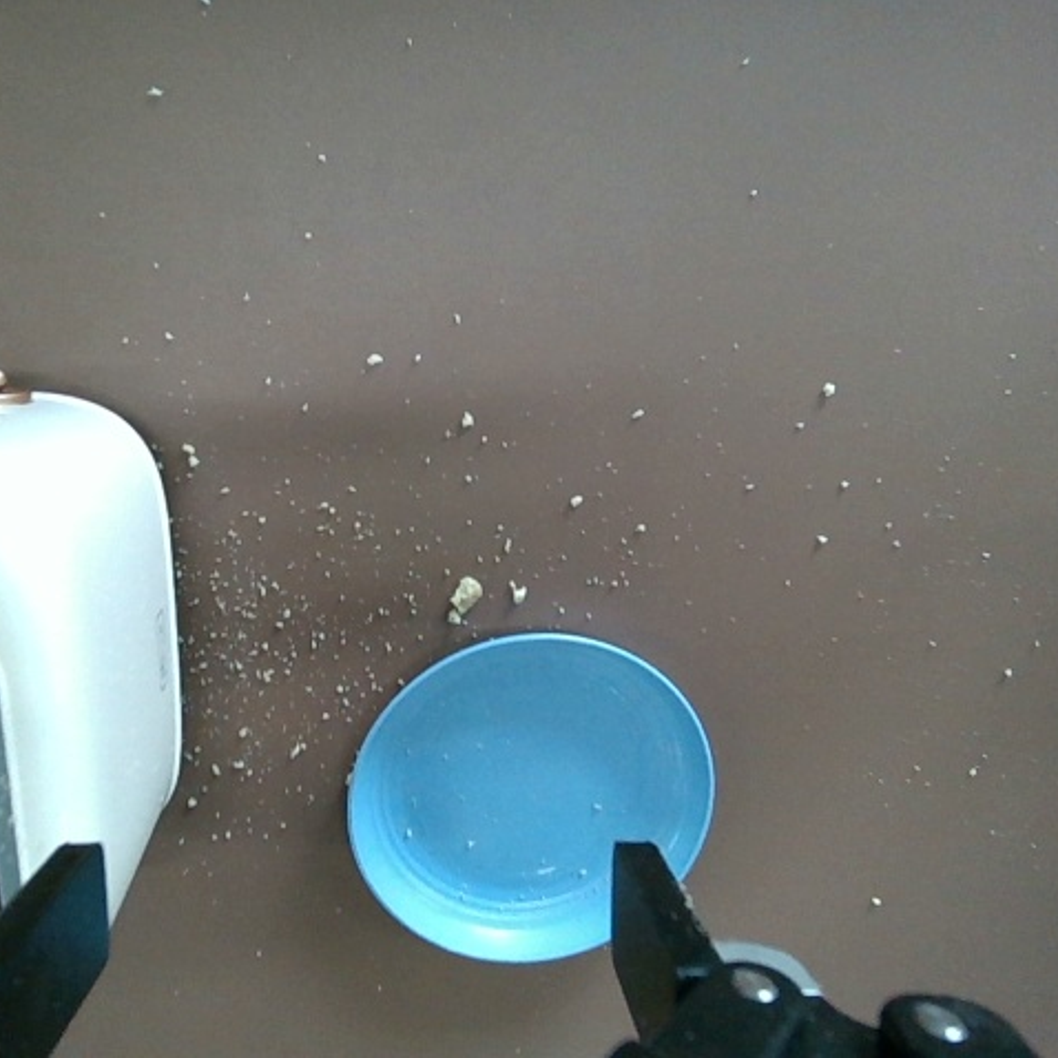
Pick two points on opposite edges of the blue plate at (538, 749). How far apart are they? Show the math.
Actual size ≈ 19.6 cm
Edge pixels: (392, 911), (664, 678)
Apparent size = sqrt((664 - 392)^2 + (911 - 678)^2) = 358 px
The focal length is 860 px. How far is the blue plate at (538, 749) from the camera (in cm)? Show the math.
Distance = focal length * actual size / apparent size = 860 * 19.6 / 358 = 47.1 cm
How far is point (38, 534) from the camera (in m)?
0.280
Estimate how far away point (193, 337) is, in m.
0.408
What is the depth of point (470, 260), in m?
0.408
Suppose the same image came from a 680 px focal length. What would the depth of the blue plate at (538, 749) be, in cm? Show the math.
Distance = focal length * actual size / apparent size = 680 * 19.6 / 358 = 37.2 cm
